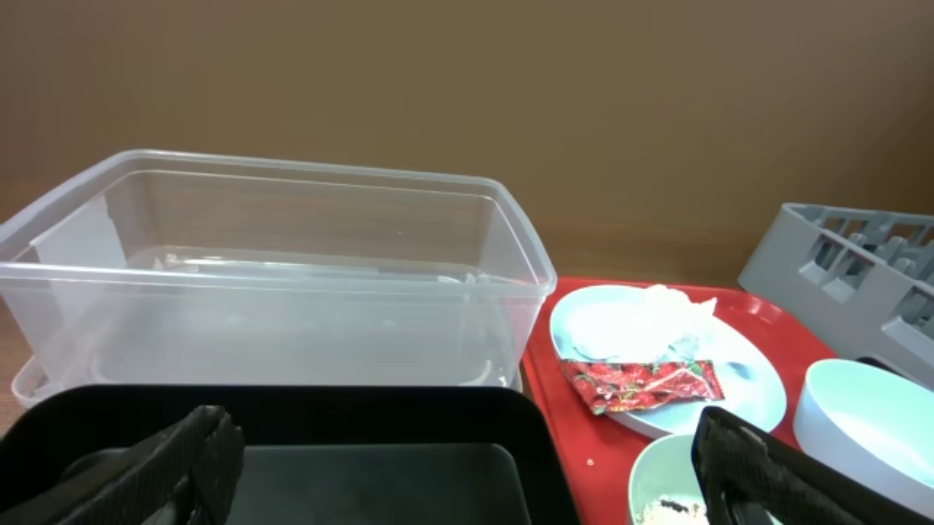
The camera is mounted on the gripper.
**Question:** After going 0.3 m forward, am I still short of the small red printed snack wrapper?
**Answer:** no

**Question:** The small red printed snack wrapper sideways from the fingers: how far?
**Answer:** right by 0.11 m

